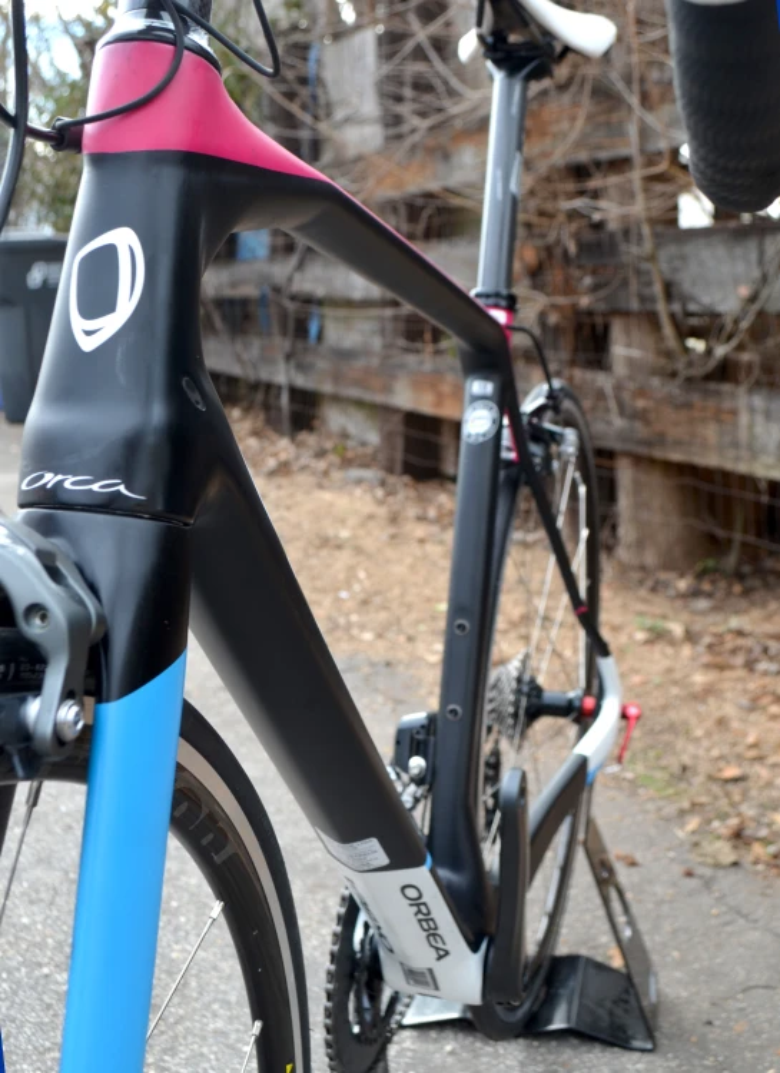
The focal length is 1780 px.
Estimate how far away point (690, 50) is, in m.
1.144
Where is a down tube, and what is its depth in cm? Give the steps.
Position in the image: (325, 744)
Endpoints: (205, 512), (462, 1002)
Apparent size = √((462 − 205)² + (1002 − 512)²) = 553 px
True size ≈ 38.6 cm
Distance = focal length × true size / apparent size = 1780 × 38.6 / 553 = 124.2 cm
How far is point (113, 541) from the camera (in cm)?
104.0
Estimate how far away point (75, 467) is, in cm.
104.7
